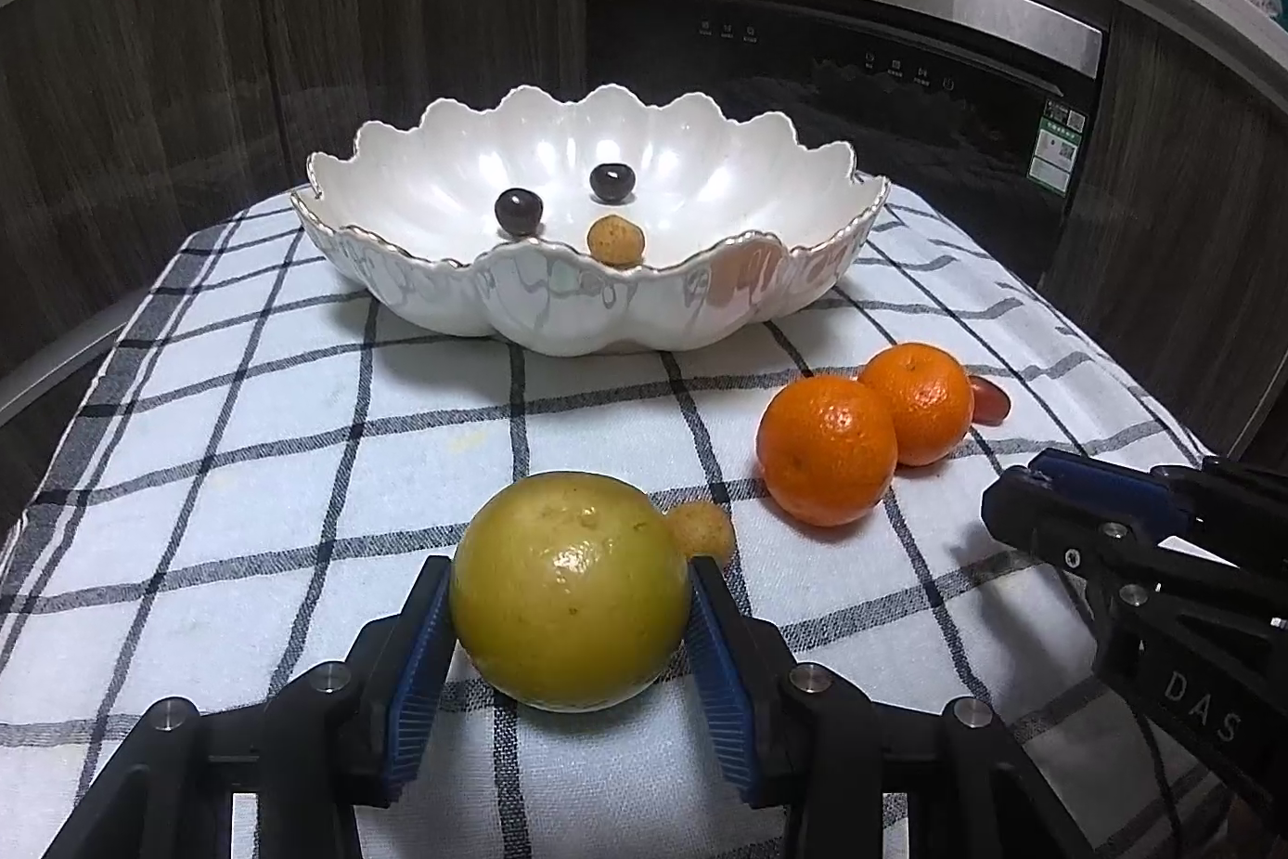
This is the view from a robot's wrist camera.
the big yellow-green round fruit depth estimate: 9.1cm
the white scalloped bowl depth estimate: 33.6cm
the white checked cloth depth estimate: 18.2cm
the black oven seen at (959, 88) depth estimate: 37.4cm
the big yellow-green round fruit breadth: 4.3cm
